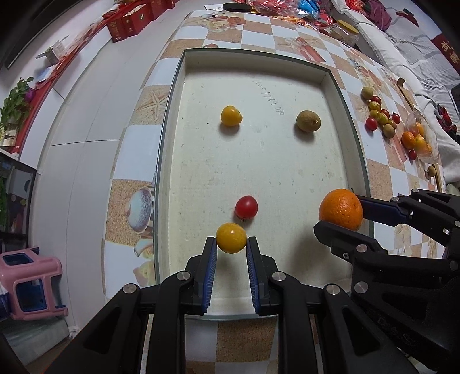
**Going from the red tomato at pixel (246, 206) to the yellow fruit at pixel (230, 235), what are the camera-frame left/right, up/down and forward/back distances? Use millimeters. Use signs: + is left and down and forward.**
[+14, +17, -36]

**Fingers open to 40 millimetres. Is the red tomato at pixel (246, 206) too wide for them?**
no

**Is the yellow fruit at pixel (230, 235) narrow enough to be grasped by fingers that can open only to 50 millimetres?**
yes

